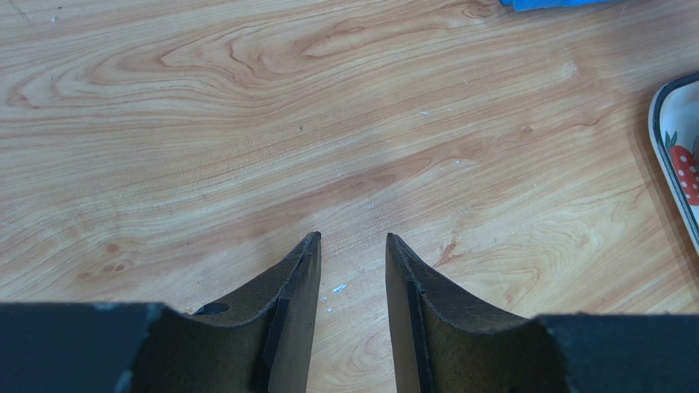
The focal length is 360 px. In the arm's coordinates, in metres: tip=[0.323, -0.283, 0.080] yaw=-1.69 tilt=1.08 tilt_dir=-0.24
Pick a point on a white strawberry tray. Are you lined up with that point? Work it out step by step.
White strawberry tray: at (673, 118)
Where the gripper would land, going straight down: (328, 251)
Offset right in the picture ~ 0.279 m
Offset up in the picture ~ 0.114 m
Picture right, in the arm's axes = (cos(yaw), sin(yaw)) = (cos(-1.69), sin(-1.69)) = (-0.119, -0.993)
Picture up, in the arm's axes = (-sin(yaw), cos(yaw)) = (0.993, -0.119)
Move = offset right * picture right + offset up * picture up = 0.279 * (-0.119, -0.993) + 0.114 * (0.993, -0.119) = (0.080, -0.291) m
Target = tip + move = (0.323, -0.283) + (0.080, -0.291) = (0.403, -0.574) m
Distance to move = sqrt(0.080**2 + (-0.291)**2) = 0.302 m
Lined up (within 0.02 m)? 0.302 >= 0.02, so no
